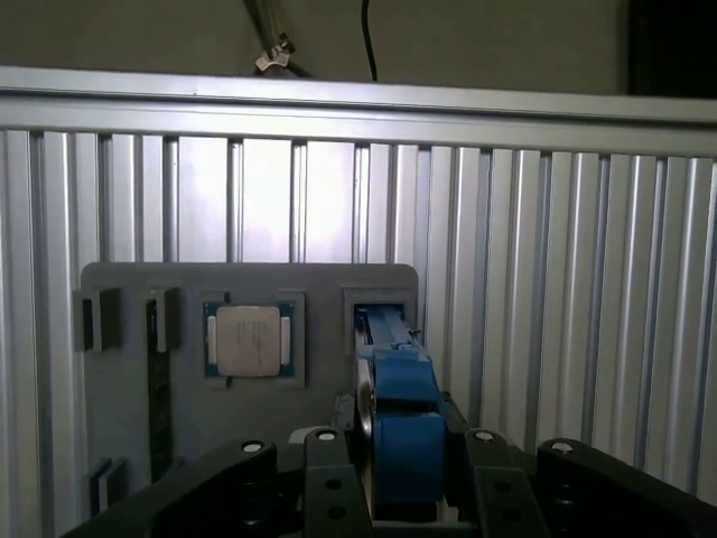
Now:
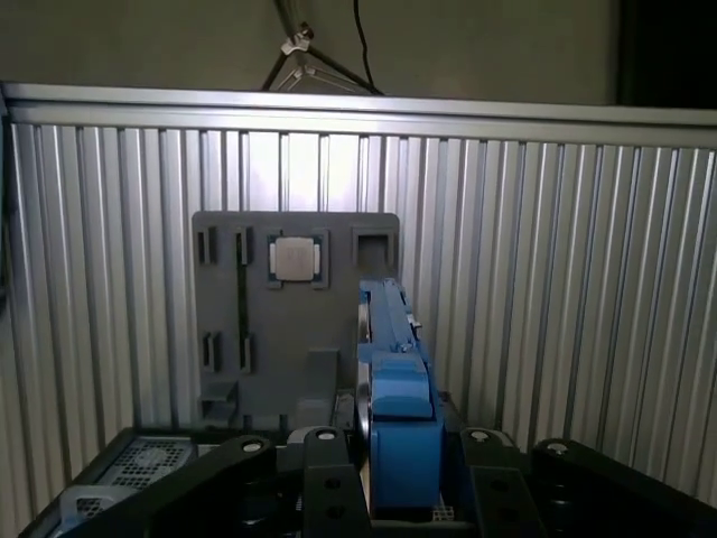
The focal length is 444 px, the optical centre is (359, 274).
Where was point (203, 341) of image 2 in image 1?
[92, 481]
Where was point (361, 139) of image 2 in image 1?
[357, 150]
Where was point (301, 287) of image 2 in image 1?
[261, 386]
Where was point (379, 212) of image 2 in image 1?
[386, 263]
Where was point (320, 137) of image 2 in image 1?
[294, 146]
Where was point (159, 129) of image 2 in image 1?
[32, 132]
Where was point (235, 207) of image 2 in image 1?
[157, 259]
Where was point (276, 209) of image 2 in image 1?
[221, 259]
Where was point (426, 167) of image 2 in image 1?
[459, 195]
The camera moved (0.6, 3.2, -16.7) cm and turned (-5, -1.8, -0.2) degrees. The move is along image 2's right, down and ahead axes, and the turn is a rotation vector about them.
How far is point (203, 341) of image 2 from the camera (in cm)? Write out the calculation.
Match in image 1: (92, 481)
Lens distortion: small
Corrected for the turn = (92, 481) rotated by (5, 1.8, 0.2) degrees = (119, 432)
Parallax in y = 432 - 341 = 91 px
Pixels from centre = 432 - 274 = 158 px
Depth = (focal length * move down - pixels from centre * move ahead) / parallax = (444 * 3.2 - 158 * (-16.7)) / 91 = (1420.8 - (-2638.6)) / 91 = 4059.4 / 91 = 44.6 cm
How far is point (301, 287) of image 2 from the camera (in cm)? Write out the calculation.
Match in image 1: (261, 386)
Lens distortion: small
Corrected for the turn = (261, 386) rotated by (5, 1.8, 0.2) degrees = (277, 345)
Parallax in y = 345 - 287 = 58 px
Pixels from centre = 345 - 274 = 71 px
Depth = (focal length * move down - pixels from centre * move ahead) / parallax = (444 * 3.2 - 71 * (-16.7)) / 58 = (1420.8 - (-1185.7)) / 58 = 2606.5 / 58 = 44.9 cm
